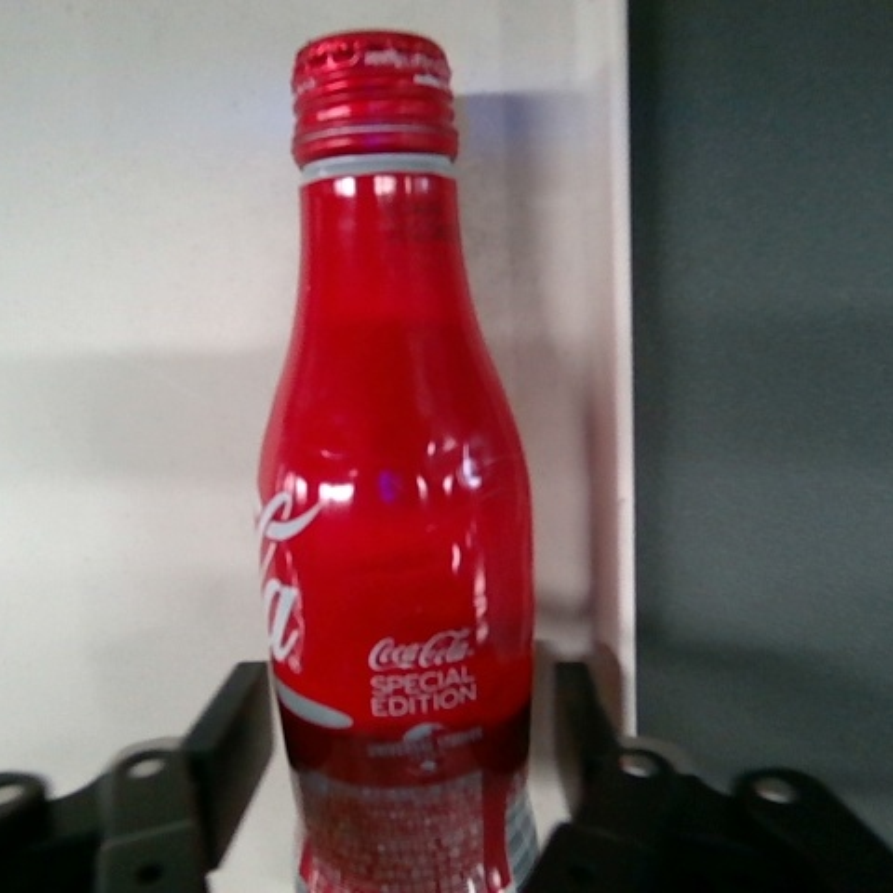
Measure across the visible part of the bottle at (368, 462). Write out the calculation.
Actual size ≈ 4.7 cm
Edge pixels: (259, 465), (523, 459)
Size in the image = √((523 − 259)² + (465 − 459)²) = 264 px
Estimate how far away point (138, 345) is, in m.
0.176
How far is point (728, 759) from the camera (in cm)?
16.9
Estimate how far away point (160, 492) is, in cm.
18.2
